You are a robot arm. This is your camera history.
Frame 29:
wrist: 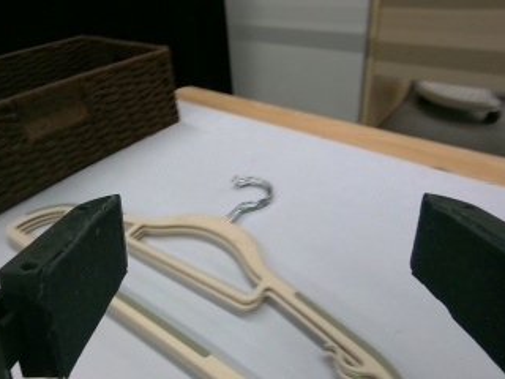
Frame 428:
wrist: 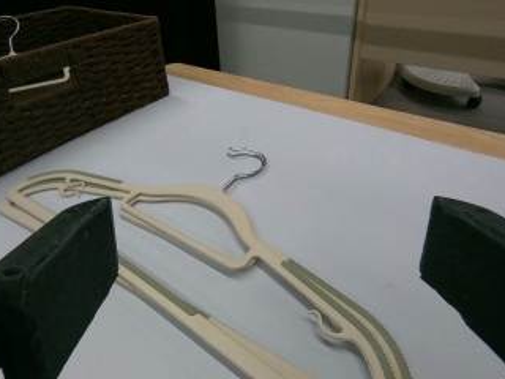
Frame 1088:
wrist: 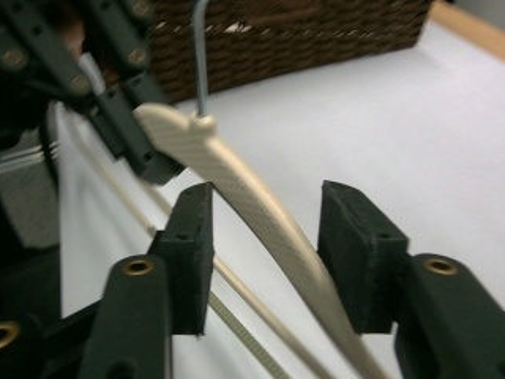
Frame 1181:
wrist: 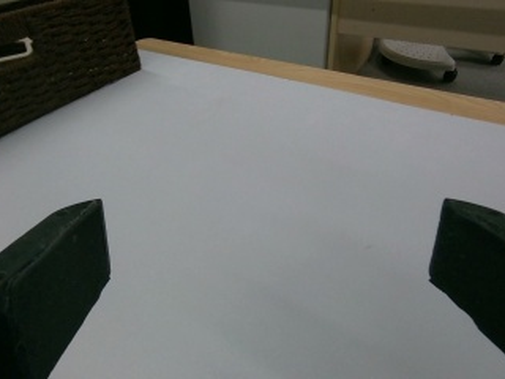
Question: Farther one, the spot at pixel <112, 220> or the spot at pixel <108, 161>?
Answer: spot at pixel <108, 161>

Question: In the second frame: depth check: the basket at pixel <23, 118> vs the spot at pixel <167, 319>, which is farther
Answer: basket at pixel <23, 118>

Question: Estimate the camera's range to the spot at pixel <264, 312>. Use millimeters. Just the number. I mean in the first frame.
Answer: 271

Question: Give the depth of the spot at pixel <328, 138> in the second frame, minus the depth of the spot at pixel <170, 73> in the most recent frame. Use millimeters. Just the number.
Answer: -87

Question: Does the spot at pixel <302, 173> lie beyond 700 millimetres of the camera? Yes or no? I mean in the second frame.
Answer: no

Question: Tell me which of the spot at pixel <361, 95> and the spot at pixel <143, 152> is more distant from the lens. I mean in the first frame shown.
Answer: spot at pixel <361, 95>

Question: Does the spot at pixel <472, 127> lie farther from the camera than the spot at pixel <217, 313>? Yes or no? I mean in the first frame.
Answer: yes

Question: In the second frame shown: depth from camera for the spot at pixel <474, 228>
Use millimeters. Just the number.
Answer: 80

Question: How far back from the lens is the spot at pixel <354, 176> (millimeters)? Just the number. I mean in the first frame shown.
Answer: 404

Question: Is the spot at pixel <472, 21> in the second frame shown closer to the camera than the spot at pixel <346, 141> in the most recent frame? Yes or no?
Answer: no

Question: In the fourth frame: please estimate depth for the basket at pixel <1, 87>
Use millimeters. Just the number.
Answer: 381

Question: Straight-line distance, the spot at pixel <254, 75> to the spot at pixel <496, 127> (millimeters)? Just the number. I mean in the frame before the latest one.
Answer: 243

